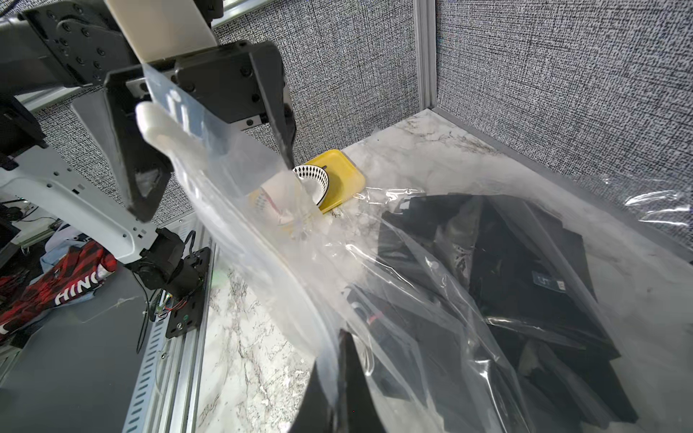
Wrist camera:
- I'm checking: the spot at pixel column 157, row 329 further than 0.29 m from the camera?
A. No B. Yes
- B
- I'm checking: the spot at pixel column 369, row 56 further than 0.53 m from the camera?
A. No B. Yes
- B
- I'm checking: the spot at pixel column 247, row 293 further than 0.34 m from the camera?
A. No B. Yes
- B
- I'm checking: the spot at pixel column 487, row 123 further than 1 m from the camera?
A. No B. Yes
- A
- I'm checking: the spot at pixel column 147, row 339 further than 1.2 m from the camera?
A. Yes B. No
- B
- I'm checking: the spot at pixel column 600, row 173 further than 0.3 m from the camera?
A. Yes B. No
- A
